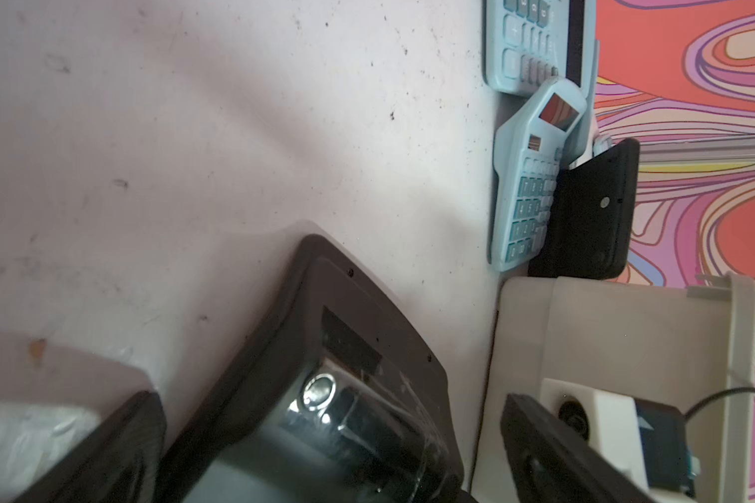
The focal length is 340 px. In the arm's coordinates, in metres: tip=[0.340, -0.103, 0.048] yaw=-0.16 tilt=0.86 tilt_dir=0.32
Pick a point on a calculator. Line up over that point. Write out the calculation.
Calculator: at (531, 137)
Going straight down, the gripper lands at: (325, 401)
Gap right in the picture ≈ 0.223 m
Gap up in the picture ≈ 0.094 m
Picture right, in the arm's axes = (cos(yaw), sin(yaw)) = (cos(-0.16), sin(-0.16)) = (0.987, -0.159)
Picture up, in the arm's axes = (-sin(yaw), cos(yaw)) = (0.159, 0.987)
Move = gap right * picture right + gap up * picture up = 0.223 * (0.987, -0.159) + 0.094 * (0.159, 0.987) = (0.235, 0.057) m
Goal = tip + move = (0.340, -0.103) + (0.235, 0.057) = (0.575, -0.046) m
Length of the move = sqrt(0.235^2 + 0.057^2) = 0.242 m
Lined up to begin with (within 0.02 m)? 0.242 >= 0.02, so no
